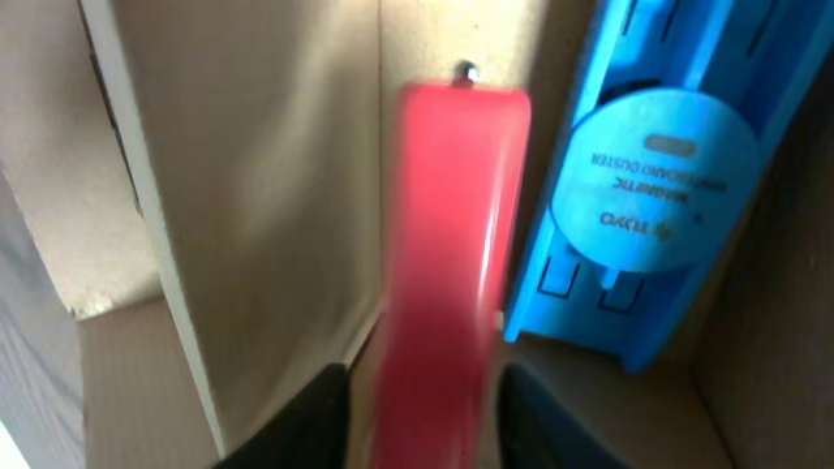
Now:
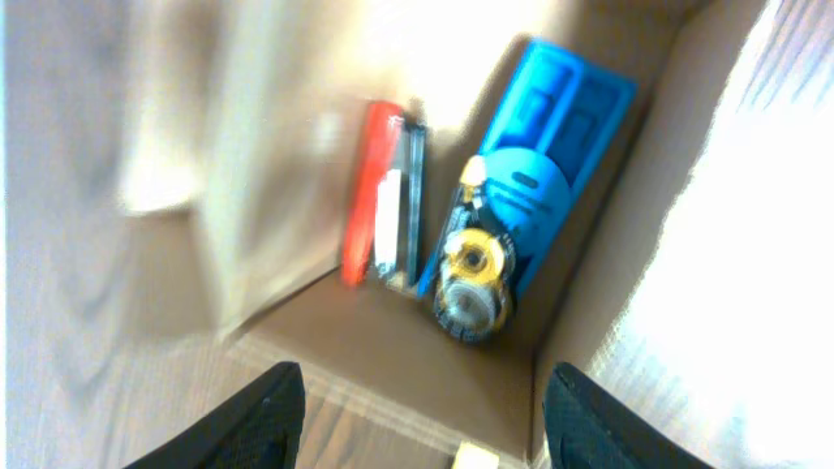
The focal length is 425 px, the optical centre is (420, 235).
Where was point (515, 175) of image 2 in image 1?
[649, 141]
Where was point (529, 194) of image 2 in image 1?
[680, 168]
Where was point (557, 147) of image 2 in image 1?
[719, 70]
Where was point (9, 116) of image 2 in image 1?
out of view
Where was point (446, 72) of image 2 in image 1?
out of view
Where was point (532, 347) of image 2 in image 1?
[683, 367]
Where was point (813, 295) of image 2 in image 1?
out of view
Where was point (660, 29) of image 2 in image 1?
out of view
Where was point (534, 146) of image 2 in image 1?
[675, 79]
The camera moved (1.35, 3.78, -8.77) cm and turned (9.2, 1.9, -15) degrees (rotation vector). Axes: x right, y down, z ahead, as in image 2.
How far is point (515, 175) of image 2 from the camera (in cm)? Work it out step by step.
In image 1: (649, 141)
Lens distortion: small
With the camera's turn undone = (649, 141) rotated by (-9.2, -1.9, 15) degrees = (636, 269)
Parallax in x = 636 - 515 = 121 px
Pixels from centre = 636 - 420 = 216 px
Depth = (focal length * move right - pixels from centre * move ahead) / parallax = (425 * 1.35 - 216 * (-8.77)) / 121 = (573.75 - (-1894.32)) / 121 = 2468.07 / 121 = 20.4 cm
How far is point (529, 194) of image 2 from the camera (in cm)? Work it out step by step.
In image 1: (680, 168)
Lens distortion: small
With the camera's turn undone = (680, 168) rotated by (-9.2, -1.9, 15) degrees = (661, 303)
Parallax in x = 661 - 529 = 132 px
Pixels from centre = 661 - 420 = 241 px
Depth = (focal length * move right - pixels from centre * move ahead) / parallax = (425 * 1.35 - 241 * (-8.77)) / 132 = (573.75 - (-2113.57)) / 132 = 2687.32 / 132 = 20.4 cm
